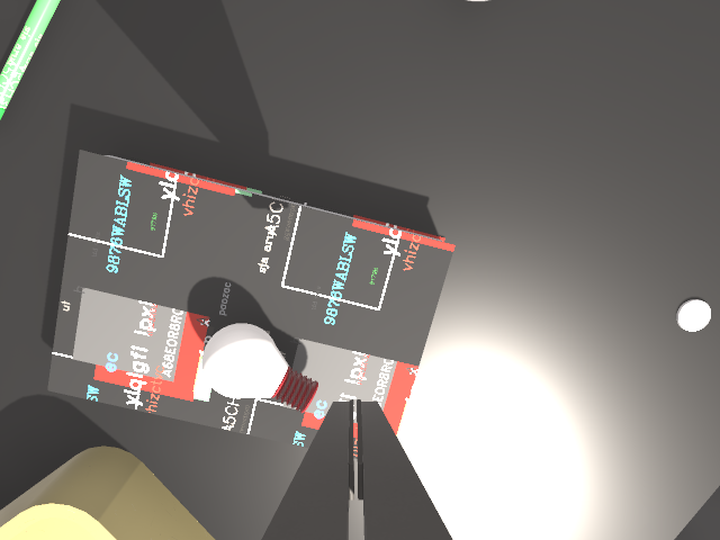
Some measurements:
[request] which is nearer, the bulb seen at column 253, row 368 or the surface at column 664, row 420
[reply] The bulb seen at column 253, row 368.
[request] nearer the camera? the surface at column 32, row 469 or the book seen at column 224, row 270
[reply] The book seen at column 224, row 270.
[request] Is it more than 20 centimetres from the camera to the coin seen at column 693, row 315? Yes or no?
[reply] Yes.
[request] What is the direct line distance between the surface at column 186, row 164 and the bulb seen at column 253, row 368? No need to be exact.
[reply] ~11 centimetres.
